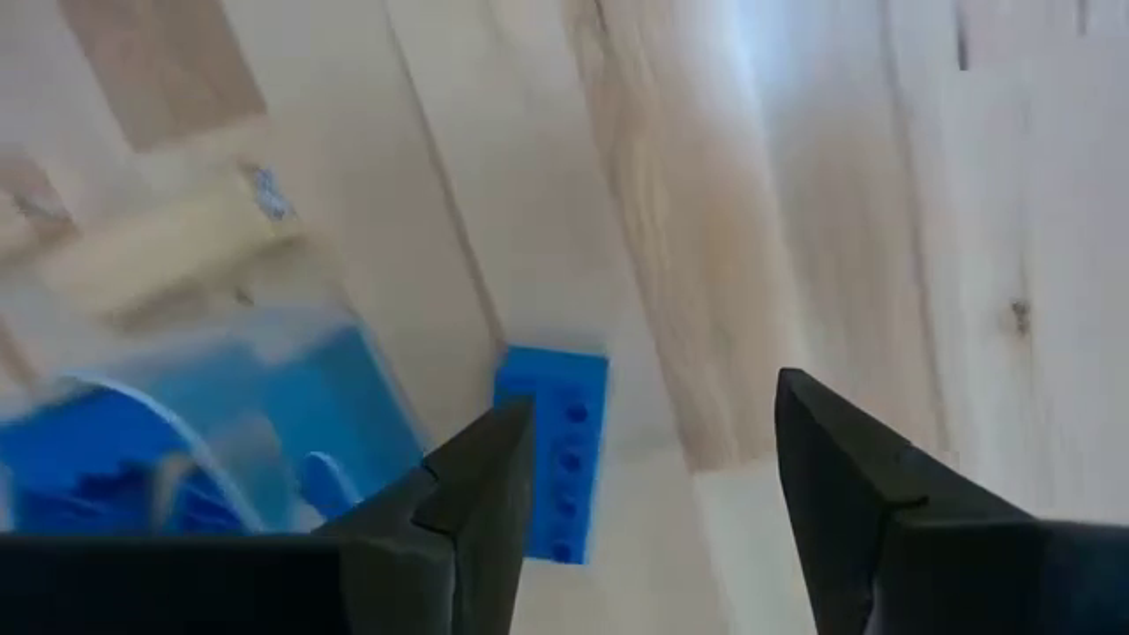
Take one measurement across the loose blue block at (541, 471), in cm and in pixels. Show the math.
Physical size ≈ 6.5 cm
Endpoints: (532, 556), (555, 349)
Apparent size = √((555 - 532)² + (556 - 349)²) = 208 px
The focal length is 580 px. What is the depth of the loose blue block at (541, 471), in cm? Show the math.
Distance from the camera = focal length · physical size / apparent size = 580 · 6.5 / 208 = 18.1 cm
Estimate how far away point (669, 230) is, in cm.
16.4
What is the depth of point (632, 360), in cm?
17.8
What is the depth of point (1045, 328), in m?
0.161
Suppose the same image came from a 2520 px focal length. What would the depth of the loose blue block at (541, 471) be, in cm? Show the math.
Distance from the camera = focal length · physical size / apparent size = 2520 · 6.5 / 208 = 78.8 cm
